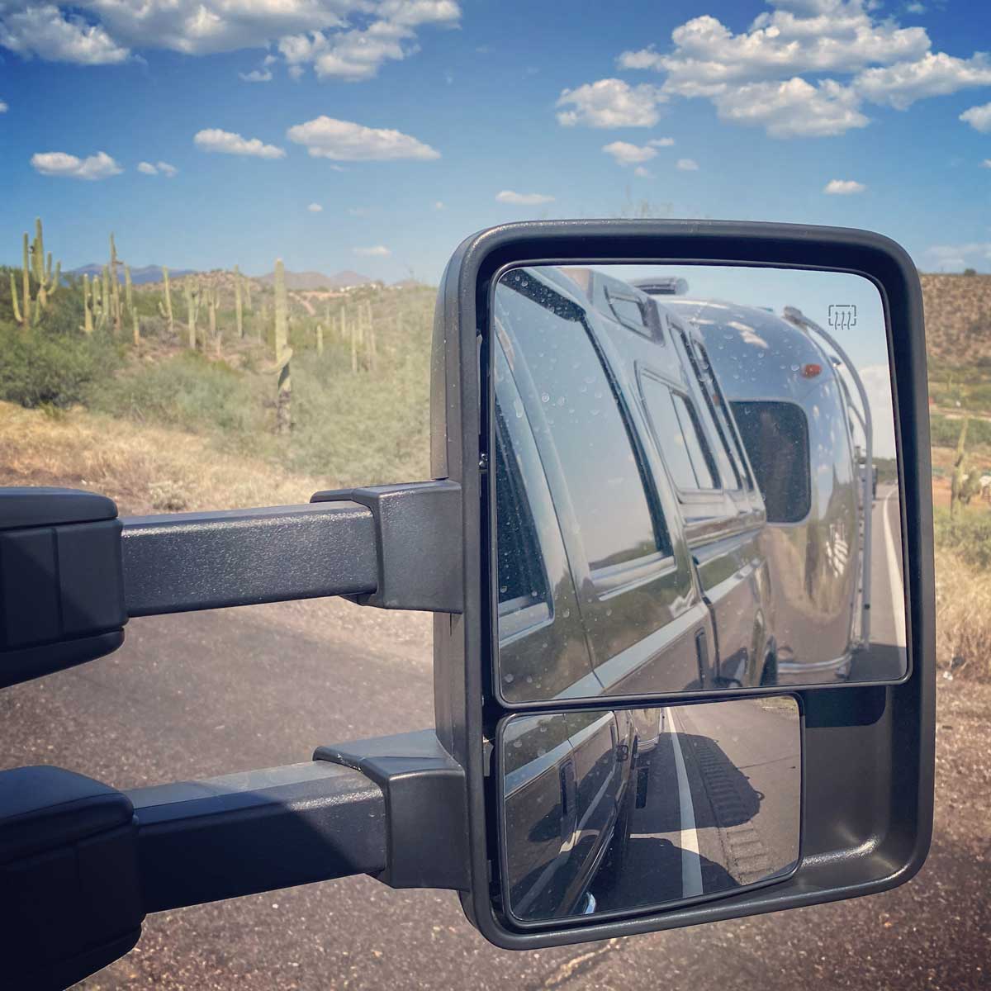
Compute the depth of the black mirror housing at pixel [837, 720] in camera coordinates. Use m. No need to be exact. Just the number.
0.84
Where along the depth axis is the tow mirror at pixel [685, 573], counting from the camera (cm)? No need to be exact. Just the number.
85
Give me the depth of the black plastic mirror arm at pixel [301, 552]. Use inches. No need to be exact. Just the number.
29
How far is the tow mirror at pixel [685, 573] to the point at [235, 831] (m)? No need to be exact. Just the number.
0.29
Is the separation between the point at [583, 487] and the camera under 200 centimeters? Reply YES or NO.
YES
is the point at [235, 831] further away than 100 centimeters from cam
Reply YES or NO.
NO
